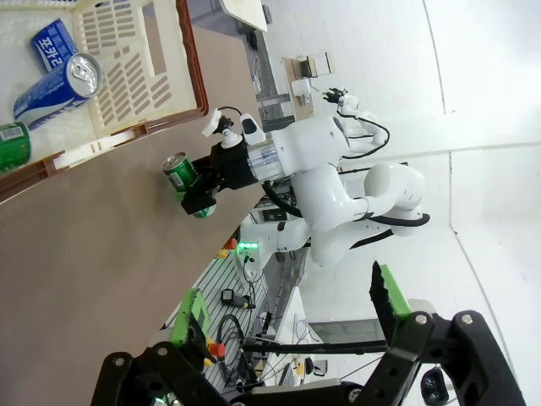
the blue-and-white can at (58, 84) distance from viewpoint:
0.24 m
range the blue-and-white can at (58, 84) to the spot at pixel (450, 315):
3.94 m
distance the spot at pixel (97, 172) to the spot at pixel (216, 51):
0.61 m
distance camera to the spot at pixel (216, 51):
0.85 m
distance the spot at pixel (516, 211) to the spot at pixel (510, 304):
2.26 m
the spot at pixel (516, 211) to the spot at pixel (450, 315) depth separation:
1.05 m
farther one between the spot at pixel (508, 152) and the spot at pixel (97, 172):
the spot at pixel (508, 152)
